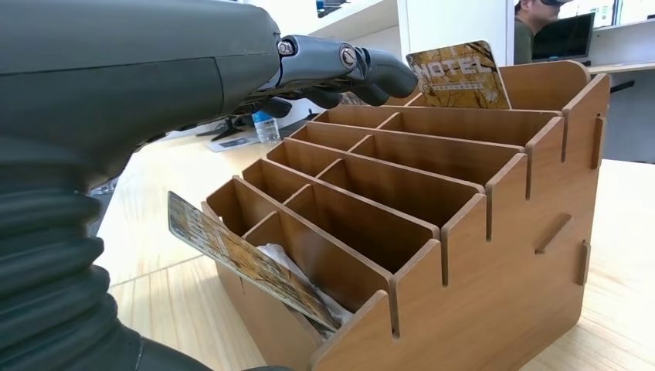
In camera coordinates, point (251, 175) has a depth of 28.7 cm.
